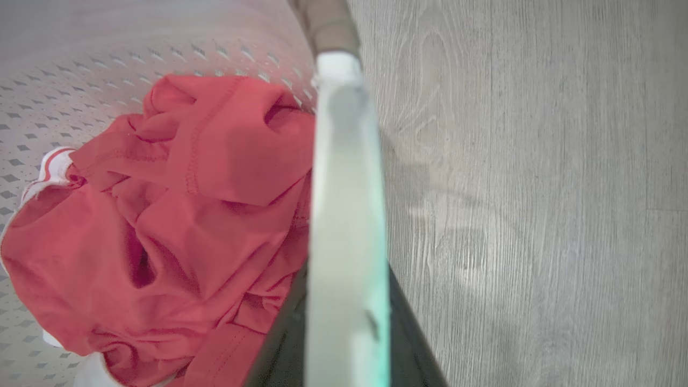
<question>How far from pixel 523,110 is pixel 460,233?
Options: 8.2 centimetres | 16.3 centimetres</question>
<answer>16.3 centimetres</answer>
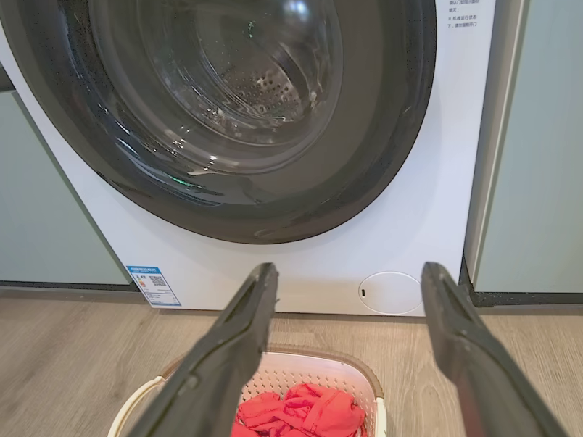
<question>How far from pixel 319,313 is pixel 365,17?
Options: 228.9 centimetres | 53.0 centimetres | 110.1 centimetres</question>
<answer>53.0 centimetres</answer>
